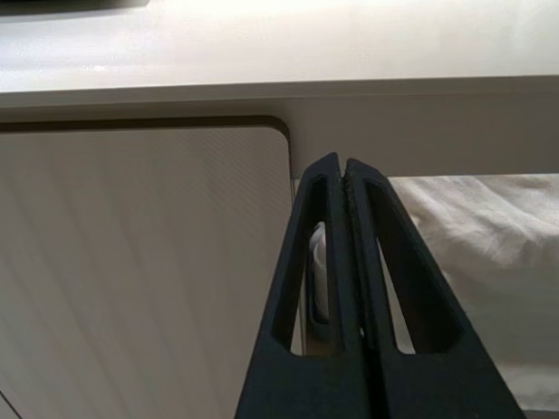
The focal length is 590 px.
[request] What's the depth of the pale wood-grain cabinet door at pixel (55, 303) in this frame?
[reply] 64.3 centimeters
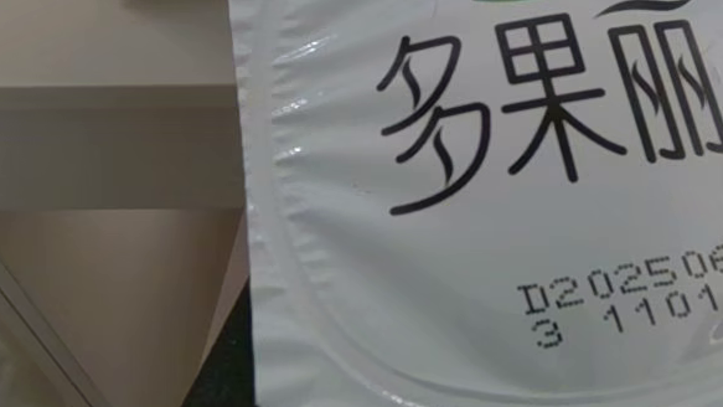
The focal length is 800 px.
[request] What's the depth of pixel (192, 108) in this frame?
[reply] 39.2 centimeters
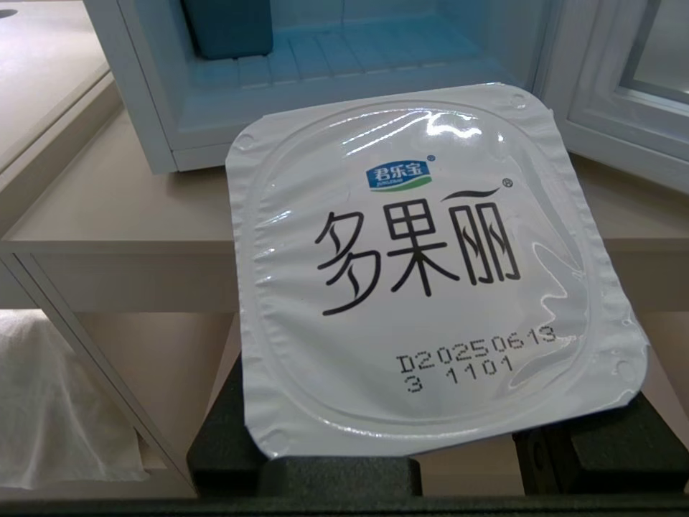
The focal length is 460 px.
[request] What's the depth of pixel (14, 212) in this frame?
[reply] 40.5 centimeters
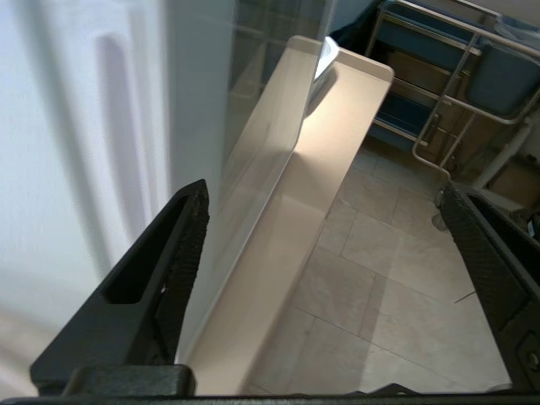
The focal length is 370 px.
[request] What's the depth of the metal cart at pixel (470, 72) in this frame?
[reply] 158.2 centimeters
